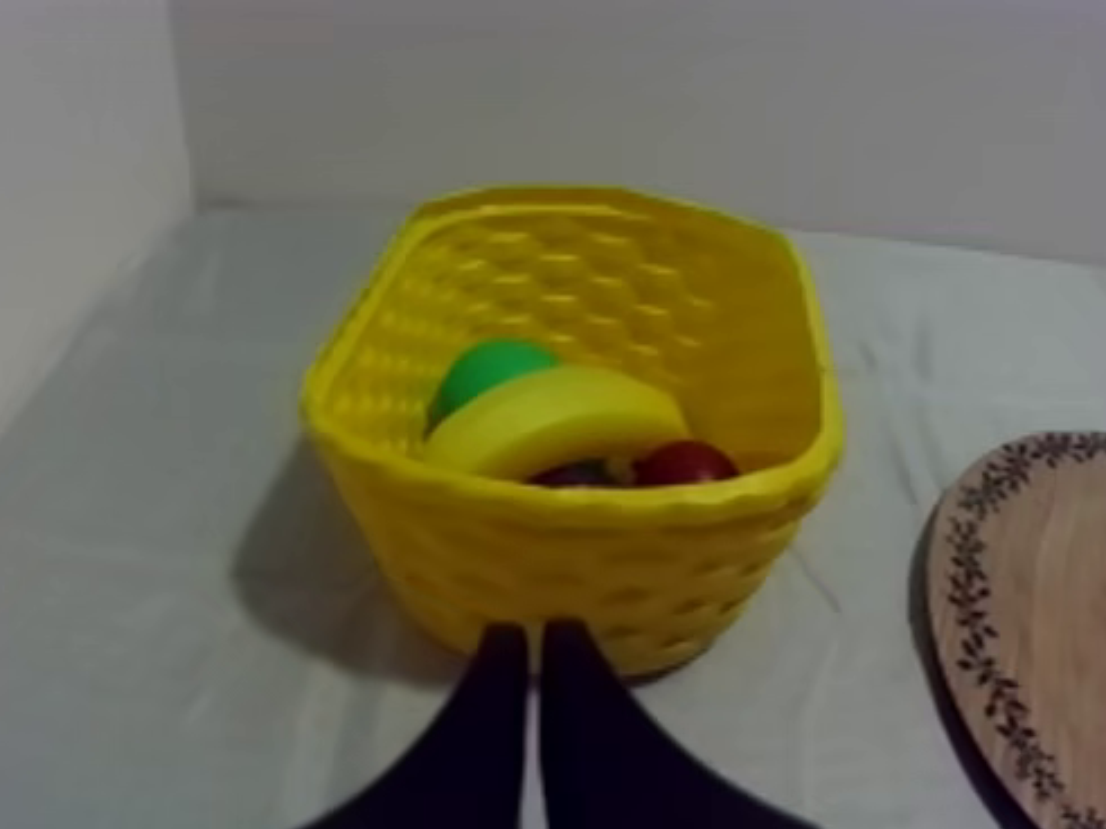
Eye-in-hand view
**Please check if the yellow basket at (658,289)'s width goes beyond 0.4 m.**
No.

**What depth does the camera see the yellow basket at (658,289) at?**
Depth: 0.431 m.

